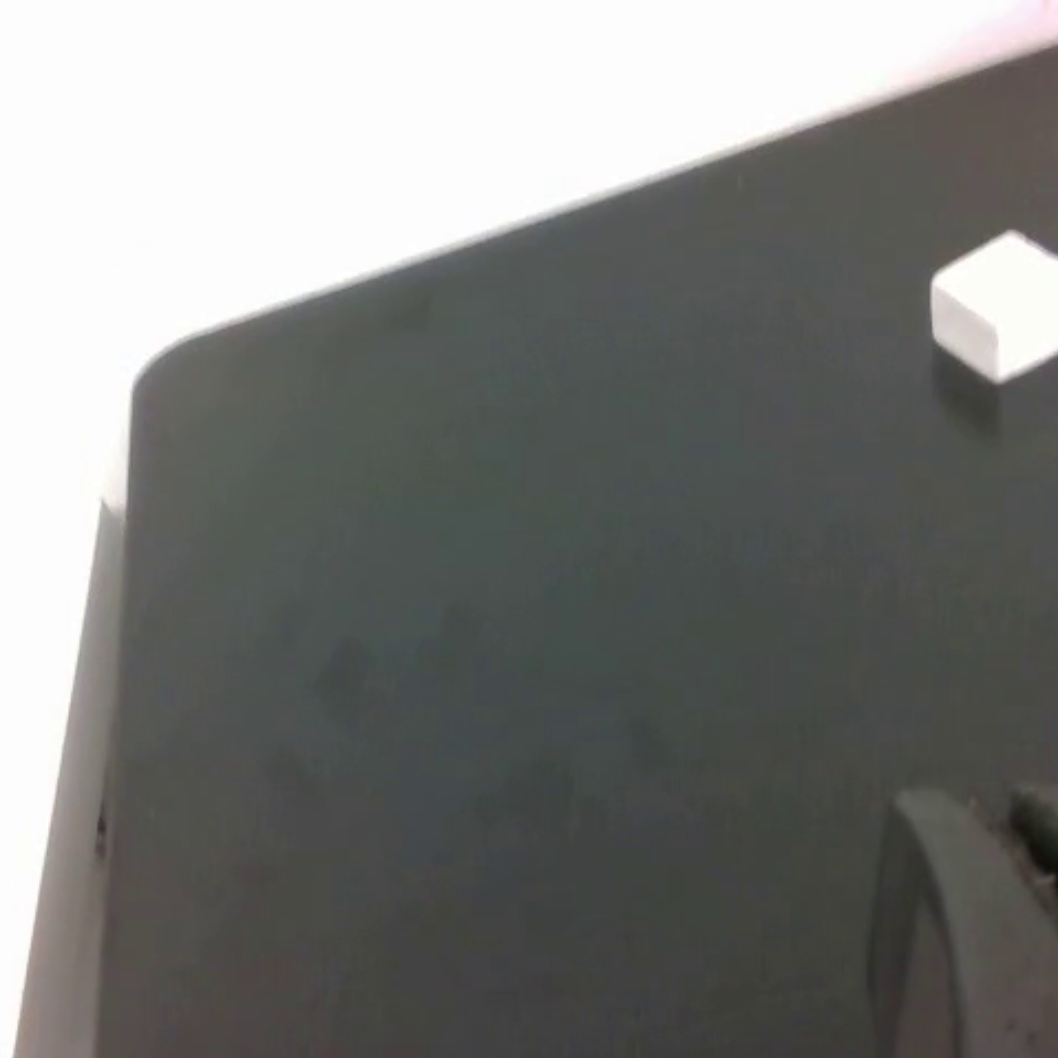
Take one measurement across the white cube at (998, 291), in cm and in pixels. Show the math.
Actual size ≈ 4.5 cm
Edges: (976, 251), (1039, 363)
Size in pixels = √((1039 - 976)² + (363 - 251)²) = 129 px
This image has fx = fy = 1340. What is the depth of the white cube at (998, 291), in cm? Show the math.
Distance = focal length × actual size / size in pixels = 1340 × 4.5 / 129 = 46.7 cm
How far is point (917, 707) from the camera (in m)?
0.377
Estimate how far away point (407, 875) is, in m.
0.382
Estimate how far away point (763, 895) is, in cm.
34.7
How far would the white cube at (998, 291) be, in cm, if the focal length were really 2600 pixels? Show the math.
Distance = focal length × actual size / size in pixels = 2600 × 4.5 / 129 = 90.7 cm
